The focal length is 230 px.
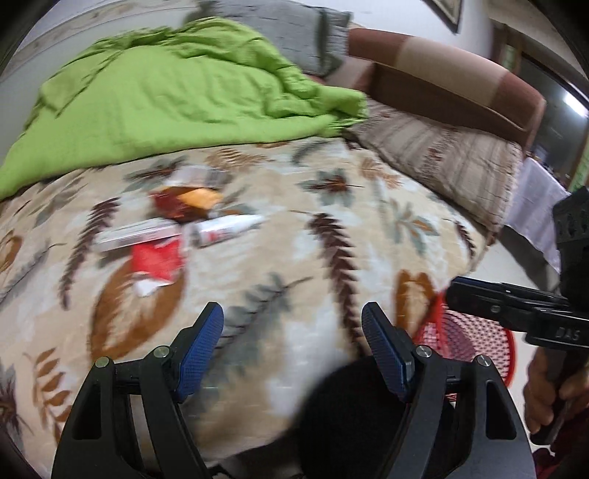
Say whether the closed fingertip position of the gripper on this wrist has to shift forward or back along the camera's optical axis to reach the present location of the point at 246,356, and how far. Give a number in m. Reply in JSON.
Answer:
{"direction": "forward", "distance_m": 0.063}

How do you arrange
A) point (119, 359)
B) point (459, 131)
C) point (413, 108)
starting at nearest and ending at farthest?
point (119, 359), point (459, 131), point (413, 108)

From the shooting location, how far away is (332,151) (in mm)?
593

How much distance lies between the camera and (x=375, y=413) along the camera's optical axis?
0.148 metres

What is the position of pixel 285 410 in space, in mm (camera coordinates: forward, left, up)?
(174, 8, -157)

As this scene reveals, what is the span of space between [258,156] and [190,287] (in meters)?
0.343

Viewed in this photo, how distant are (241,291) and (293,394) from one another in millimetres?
123

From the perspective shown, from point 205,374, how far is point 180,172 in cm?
27.0

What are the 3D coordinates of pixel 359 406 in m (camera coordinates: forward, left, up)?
(0.156, -0.058, -0.141)

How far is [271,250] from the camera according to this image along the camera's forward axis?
0.296m

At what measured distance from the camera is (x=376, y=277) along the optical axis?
0.291 meters

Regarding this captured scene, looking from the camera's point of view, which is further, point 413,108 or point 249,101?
point 413,108

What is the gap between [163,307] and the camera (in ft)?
0.677

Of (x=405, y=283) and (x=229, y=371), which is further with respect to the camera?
(x=405, y=283)

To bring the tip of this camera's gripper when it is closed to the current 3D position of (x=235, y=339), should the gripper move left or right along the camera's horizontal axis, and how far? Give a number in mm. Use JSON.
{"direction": "left", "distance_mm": 56}

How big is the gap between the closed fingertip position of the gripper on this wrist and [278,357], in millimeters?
102

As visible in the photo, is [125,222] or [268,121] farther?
[268,121]

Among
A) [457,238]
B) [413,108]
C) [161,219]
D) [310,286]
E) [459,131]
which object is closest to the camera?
[310,286]

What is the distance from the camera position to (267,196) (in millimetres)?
380

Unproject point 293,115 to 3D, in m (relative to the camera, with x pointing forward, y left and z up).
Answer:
(0.629, 0.001, 0.407)

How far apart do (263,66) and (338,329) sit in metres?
0.808

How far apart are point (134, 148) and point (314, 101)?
21.13 inches

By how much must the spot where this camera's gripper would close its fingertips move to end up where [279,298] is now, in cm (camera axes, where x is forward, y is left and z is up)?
(11.3, 1.5, -2.3)

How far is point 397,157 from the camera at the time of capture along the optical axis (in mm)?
595

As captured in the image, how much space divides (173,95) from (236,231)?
0.490 metres

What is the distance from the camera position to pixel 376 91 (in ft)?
2.630

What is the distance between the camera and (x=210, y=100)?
0.520m
